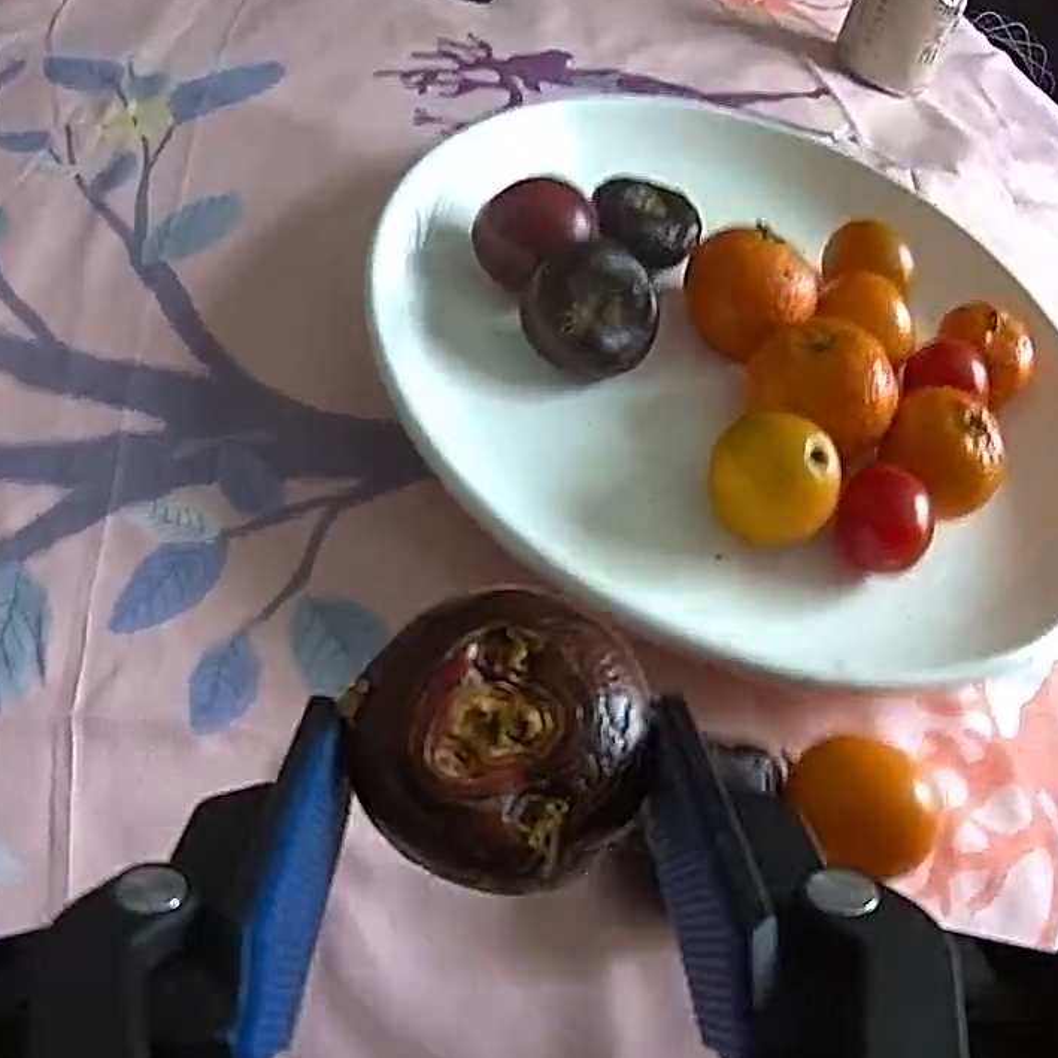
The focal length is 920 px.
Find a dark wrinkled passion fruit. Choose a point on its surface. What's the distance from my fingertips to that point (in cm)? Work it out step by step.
Where the fingertips would meet: at (492, 724), depth ≈ 13.1 cm
Dark wrinkled passion fruit: at (502, 740), depth ≈ 10.7 cm
Ahead = object depth − fingertip depth = 10.7 − 13.1 = -2.4 cm
Right of the fingertips ≈ 0.1 cm
Down from the fingertips ≈ -0.4 cm
Total distance = √(ahead² + right² + down²) = √((-2.4)² + 0.1² + (-0.4)²) = 2.4 cm
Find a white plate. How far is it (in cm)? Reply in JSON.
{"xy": [584, 479], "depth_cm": 25.4}
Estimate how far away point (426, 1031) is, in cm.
16.8
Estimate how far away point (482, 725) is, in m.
0.108
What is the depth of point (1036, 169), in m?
0.446
